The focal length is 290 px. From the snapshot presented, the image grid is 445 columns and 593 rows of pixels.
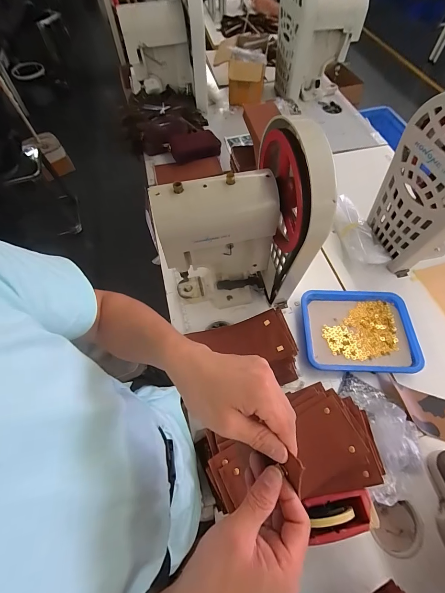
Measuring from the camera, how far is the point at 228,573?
238mm

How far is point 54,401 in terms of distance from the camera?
0.835 ft

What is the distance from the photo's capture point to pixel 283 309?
81.7 cm

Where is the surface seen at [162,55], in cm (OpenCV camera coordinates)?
(-22.8, -94.1, 107.4)

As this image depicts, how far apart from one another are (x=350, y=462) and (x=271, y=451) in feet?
1.170

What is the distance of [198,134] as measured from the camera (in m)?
1.082

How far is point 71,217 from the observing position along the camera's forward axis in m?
1.740

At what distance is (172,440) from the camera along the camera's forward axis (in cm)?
49.3

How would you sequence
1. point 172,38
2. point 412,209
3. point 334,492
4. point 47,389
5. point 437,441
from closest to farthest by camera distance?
point 47,389 < point 334,492 < point 437,441 < point 412,209 < point 172,38

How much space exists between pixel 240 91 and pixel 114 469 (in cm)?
141.0

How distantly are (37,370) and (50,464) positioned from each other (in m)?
0.073

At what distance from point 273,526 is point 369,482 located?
33.9 centimetres

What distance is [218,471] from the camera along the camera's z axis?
52.3 cm

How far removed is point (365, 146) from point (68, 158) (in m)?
1.826

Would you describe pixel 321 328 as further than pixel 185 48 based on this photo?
No

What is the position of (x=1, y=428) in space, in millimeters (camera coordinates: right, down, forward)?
(-150, 89, 209)

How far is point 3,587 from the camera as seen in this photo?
190 mm

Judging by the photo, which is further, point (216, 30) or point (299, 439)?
point (216, 30)

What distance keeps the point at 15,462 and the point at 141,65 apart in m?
1.365

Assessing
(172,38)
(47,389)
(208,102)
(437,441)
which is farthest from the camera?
(208,102)

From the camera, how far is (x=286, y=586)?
0.783 feet

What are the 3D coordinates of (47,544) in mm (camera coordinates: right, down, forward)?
(-122, 173, 219)
